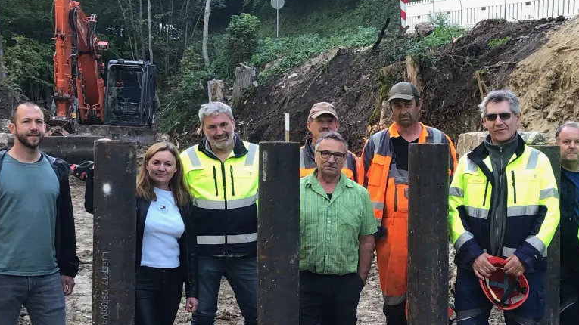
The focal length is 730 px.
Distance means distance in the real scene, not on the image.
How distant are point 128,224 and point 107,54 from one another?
31.6 meters

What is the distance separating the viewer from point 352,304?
389 cm

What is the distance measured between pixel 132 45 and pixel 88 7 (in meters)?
2.48

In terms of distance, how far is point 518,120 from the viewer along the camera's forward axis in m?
3.90

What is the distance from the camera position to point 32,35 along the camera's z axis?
2914cm

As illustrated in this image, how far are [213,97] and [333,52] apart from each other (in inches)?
149

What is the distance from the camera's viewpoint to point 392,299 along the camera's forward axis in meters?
4.60

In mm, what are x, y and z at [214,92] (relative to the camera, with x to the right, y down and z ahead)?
(-2160, -2030, 21310)

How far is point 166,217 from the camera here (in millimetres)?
3943

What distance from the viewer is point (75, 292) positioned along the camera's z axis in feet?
22.3

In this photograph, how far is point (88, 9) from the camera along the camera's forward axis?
107ft

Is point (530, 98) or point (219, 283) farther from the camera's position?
point (530, 98)

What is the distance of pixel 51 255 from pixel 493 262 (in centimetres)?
227

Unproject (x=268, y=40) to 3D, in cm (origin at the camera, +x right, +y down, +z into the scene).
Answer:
(-77, -454, 2723)

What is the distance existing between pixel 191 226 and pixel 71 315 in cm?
245

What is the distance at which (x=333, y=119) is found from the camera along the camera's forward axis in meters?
4.67

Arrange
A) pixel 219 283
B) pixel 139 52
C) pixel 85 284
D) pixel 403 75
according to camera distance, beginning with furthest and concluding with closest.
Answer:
pixel 139 52
pixel 403 75
pixel 85 284
pixel 219 283

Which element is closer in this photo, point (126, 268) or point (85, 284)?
point (126, 268)

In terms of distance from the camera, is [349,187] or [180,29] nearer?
[349,187]

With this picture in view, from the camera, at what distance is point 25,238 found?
3700mm

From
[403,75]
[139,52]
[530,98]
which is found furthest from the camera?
[139,52]

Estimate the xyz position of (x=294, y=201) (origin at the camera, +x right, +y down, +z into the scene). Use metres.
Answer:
(0.03, 0.20, 3.64)

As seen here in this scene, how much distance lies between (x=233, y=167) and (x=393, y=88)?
134cm
